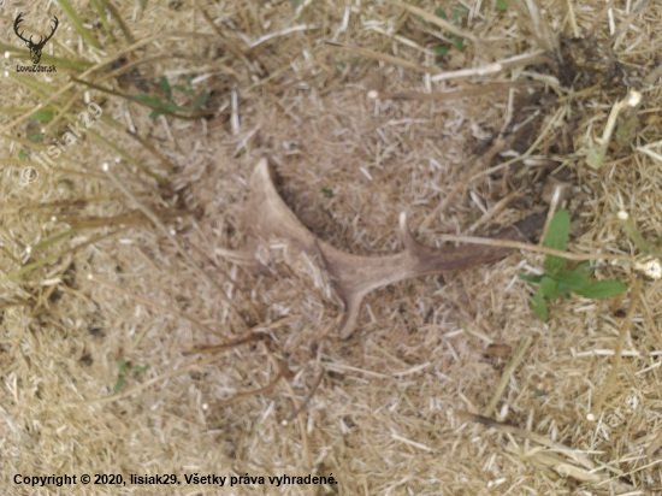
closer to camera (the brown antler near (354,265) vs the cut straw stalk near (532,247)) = the cut straw stalk
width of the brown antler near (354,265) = 0.18 metres
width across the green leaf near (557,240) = 0.03 metres
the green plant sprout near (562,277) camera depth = 0.80 metres
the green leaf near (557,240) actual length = 0.08 metres
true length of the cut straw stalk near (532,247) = 0.22 metres
